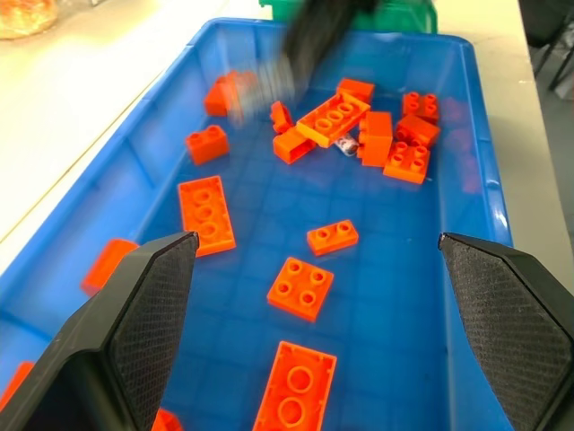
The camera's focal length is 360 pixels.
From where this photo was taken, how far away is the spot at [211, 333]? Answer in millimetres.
around 199 mm
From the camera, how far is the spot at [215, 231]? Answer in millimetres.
around 227 mm
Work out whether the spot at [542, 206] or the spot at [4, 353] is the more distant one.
the spot at [542, 206]
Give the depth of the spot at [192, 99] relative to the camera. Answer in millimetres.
around 293 mm
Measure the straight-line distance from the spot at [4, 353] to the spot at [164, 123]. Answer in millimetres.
around 169 mm
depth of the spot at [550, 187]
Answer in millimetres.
around 267 mm
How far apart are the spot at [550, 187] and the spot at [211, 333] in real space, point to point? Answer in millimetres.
around 268 mm
